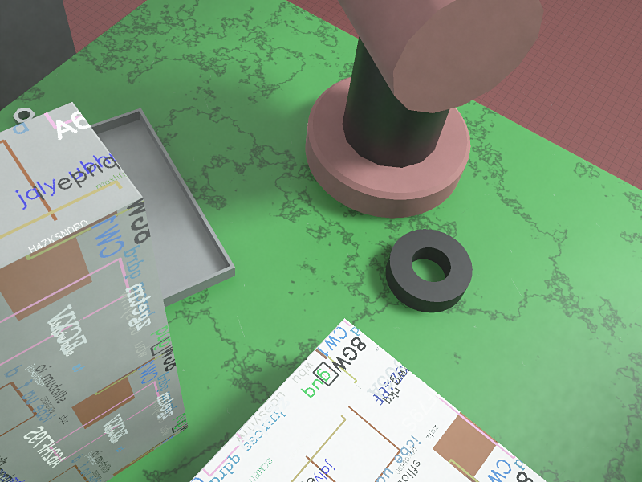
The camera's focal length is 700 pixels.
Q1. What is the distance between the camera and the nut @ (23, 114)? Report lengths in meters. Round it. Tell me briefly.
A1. Estimated at 0.61 meters.

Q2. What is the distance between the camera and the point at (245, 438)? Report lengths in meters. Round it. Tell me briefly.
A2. Estimated at 0.42 meters.

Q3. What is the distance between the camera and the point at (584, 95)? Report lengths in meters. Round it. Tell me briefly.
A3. Estimated at 2.06 meters.

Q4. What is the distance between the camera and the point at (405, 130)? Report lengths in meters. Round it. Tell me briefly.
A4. Estimated at 0.54 meters.

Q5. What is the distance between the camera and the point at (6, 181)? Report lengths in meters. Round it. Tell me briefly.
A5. Estimated at 0.25 meters.

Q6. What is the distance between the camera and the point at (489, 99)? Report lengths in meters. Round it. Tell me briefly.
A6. Estimated at 2.02 meters.

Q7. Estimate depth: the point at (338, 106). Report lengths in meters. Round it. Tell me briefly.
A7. About 0.61 meters from the camera.

